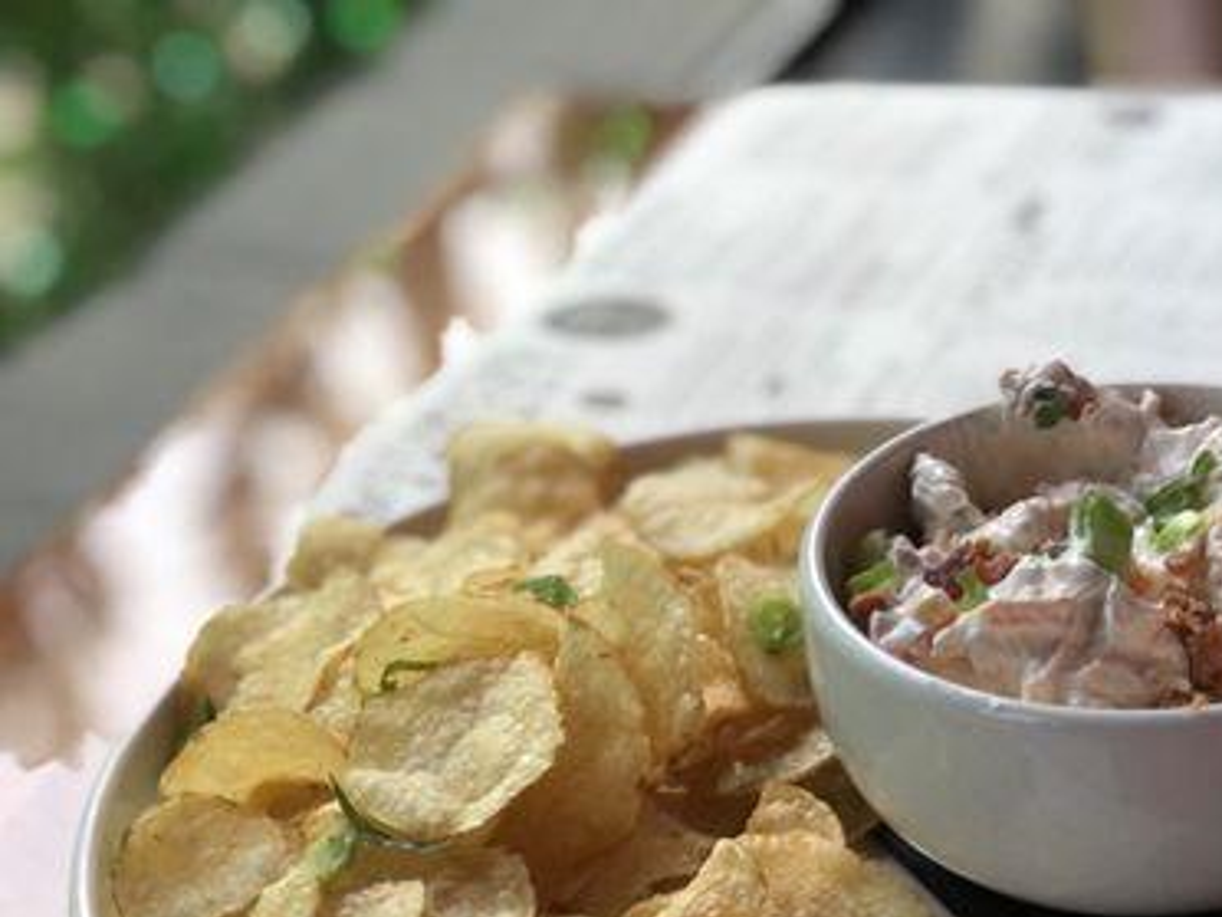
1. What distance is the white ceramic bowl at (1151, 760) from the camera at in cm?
about 59.7 centimetres
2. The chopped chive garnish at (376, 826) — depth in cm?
about 63.4 centimetres
